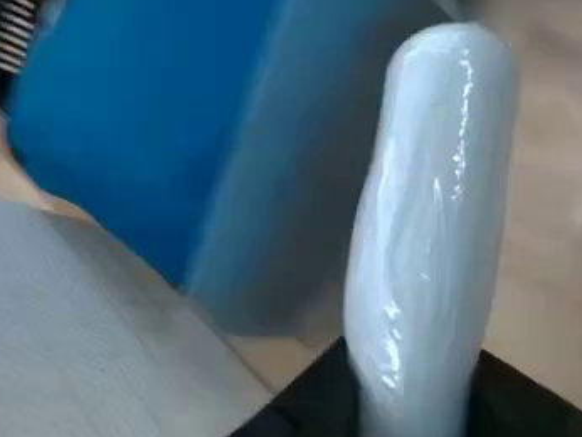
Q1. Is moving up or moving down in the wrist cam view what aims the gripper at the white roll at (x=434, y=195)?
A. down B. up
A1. B.

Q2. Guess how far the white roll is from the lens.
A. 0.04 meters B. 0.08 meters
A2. B.

